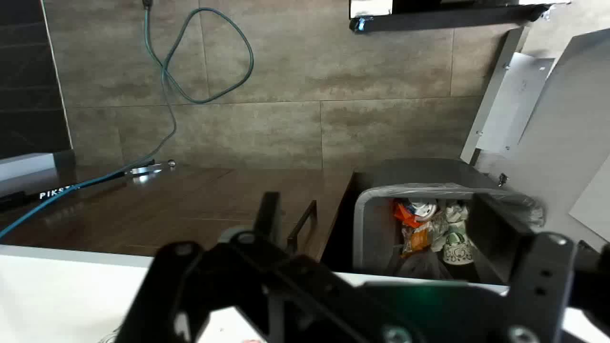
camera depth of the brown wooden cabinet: 88 centimeters
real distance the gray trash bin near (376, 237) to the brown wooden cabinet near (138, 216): 60 centimeters
